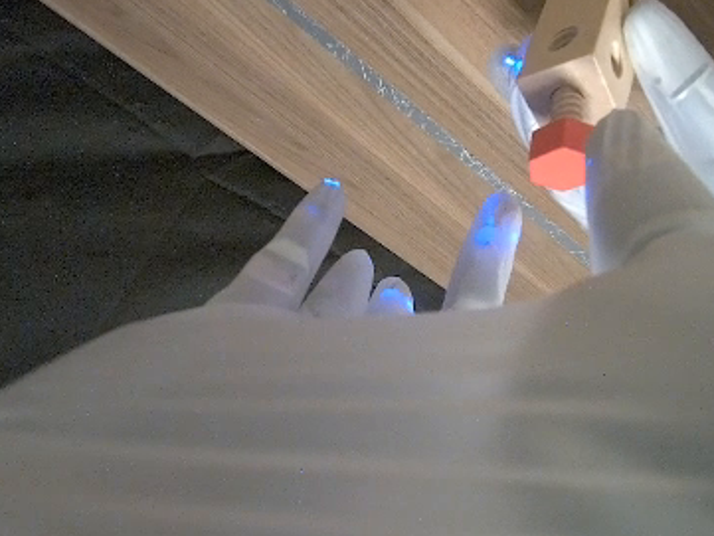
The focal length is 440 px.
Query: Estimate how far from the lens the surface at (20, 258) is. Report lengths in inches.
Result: Roughly 20.2 in from the viewpoint.
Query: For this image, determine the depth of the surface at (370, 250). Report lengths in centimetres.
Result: About 67.6 cm from the camera.
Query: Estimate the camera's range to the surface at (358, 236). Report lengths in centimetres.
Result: 67.4 cm, roughly.
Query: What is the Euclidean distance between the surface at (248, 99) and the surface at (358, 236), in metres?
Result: Close to 0.236 m.
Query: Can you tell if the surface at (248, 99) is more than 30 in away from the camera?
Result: No.
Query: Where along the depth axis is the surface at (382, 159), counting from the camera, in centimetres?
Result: That's 50.5 cm.
